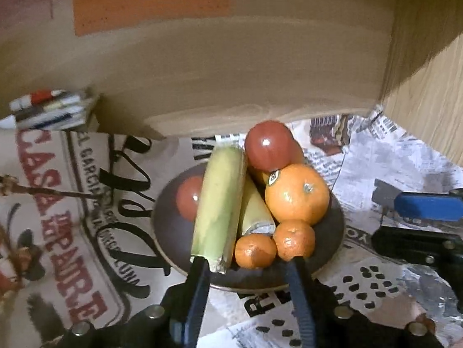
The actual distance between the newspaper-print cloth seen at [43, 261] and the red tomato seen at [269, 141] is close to 10.5 inches.
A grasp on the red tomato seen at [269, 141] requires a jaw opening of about 1.8 inches.
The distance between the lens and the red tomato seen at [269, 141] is 8.8 inches.
